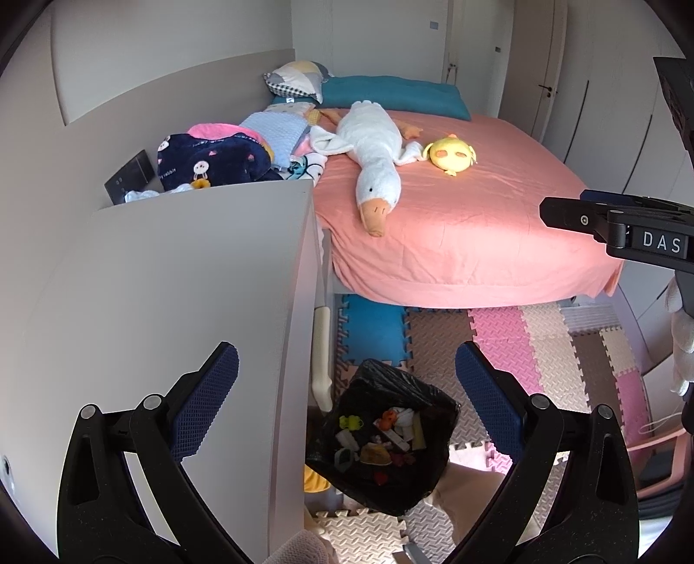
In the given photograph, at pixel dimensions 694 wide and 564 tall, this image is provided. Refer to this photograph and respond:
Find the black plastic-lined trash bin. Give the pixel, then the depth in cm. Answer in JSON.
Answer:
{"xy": [381, 442], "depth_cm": 73.6}

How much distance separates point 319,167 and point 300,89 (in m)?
0.988

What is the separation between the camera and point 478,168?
1030 millimetres

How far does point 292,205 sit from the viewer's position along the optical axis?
0.336m

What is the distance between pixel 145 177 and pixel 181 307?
551 millimetres

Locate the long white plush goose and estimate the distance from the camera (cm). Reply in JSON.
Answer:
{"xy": [368, 147], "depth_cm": 88.0}

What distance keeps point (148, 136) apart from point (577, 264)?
160.5 centimetres

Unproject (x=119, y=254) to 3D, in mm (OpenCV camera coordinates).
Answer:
(-333, -32, 284)

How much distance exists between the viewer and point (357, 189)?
77.6cm

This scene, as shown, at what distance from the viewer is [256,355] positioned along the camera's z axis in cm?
20.3

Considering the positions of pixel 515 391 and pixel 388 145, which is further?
pixel 388 145

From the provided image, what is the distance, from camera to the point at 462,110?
152.4 centimetres

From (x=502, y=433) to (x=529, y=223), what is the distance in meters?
0.986

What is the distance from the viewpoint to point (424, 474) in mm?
582

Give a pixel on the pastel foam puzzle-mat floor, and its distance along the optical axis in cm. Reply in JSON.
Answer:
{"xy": [521, 346], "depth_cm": 95.2}

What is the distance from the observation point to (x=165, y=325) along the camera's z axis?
0.709 feet

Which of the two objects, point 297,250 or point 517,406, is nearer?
point 517,406

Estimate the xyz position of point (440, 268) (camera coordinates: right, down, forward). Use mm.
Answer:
(318, -26, 894)

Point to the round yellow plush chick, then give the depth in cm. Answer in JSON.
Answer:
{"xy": [451, 154], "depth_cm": 93.2}

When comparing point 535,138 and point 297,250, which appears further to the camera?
point 535,138

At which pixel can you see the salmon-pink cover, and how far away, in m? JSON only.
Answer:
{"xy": [456, 225], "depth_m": 0.794}

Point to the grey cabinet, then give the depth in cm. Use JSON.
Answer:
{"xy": [174, 303], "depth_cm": 23.3}

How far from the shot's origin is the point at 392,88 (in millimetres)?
1489
